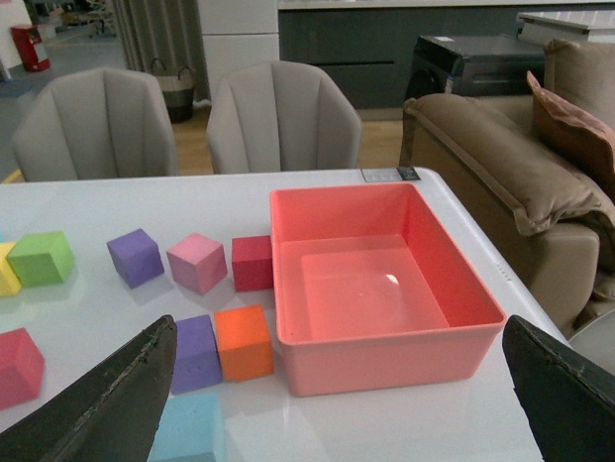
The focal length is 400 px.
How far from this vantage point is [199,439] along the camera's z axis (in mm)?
349

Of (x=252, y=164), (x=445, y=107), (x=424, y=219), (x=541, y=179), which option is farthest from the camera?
(x=445, y=107)

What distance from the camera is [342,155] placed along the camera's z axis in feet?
3.867

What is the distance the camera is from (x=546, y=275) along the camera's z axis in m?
1.019

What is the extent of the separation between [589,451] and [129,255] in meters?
0.588

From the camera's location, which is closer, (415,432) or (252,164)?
(415,432)

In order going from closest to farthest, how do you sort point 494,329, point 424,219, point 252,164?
point 494,329 < point 424,219 < point 252,164

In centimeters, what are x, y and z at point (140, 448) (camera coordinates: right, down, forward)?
(-3.5, 4.6, 8.2)

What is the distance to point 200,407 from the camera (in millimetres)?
375

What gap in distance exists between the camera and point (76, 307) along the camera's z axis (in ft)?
1.860

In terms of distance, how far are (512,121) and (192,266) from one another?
132.1 cm

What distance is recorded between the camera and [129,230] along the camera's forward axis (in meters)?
0.740

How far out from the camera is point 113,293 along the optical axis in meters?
0.592

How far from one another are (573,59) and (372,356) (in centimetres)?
158.7

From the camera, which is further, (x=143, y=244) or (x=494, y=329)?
(x=143, y=244)

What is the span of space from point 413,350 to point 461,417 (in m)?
0.104

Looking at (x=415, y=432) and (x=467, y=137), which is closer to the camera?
(x=415, y=432)

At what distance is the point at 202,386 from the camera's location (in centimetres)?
45.3

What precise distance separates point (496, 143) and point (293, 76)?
64.0 cm

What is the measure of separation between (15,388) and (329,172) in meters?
0.720

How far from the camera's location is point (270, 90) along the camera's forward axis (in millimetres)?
1152

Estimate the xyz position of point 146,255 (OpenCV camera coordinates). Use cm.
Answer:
(-24.1, 3.6, 58.7)

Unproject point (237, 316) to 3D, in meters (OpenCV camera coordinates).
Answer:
(-0.083, 0.102, 0.465)
